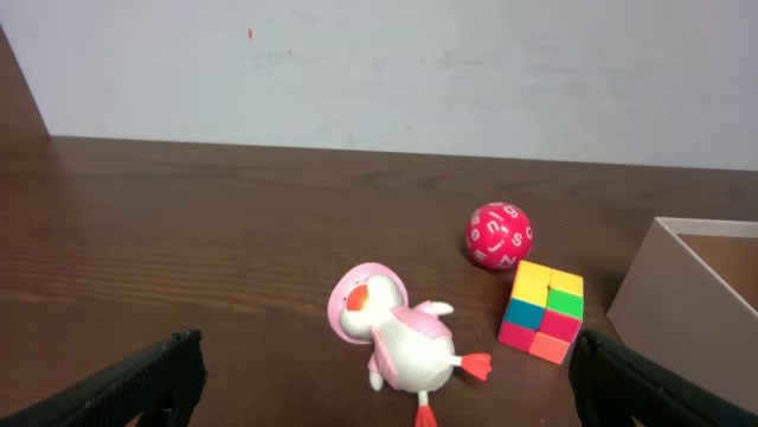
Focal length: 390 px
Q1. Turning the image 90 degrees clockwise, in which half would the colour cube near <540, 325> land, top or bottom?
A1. Bottom

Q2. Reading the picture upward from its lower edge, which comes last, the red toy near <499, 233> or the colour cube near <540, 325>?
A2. The red toy

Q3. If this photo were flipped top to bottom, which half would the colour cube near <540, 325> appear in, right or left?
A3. Right

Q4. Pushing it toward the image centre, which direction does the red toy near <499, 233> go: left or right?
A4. Left

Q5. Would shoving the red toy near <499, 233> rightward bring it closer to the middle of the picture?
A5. No

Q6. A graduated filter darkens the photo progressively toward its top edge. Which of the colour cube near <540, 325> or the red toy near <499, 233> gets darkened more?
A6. The red toy

